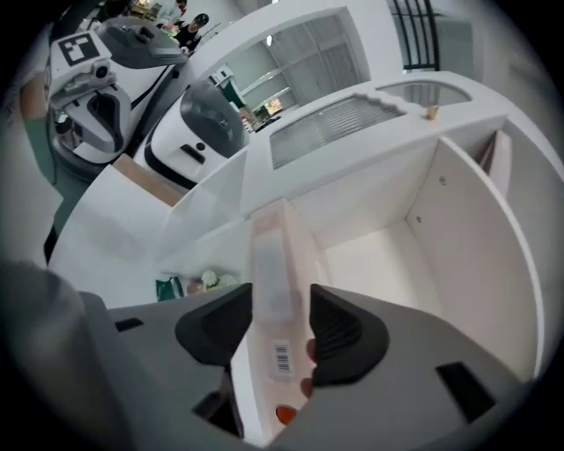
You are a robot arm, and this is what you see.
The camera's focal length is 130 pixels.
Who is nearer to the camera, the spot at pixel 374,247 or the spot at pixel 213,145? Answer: The spot at pixel 374,247, I think.
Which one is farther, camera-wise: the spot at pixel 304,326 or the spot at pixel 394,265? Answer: The spot at pixel 394,265.
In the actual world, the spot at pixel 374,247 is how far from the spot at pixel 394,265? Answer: Looks like 6.5 cm.
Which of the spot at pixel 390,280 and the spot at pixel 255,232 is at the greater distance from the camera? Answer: My answer is the spot at pixel 390,280.
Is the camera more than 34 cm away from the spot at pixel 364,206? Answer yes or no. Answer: No
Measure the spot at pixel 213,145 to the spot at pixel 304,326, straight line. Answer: Around 86.1 cm, point to point.
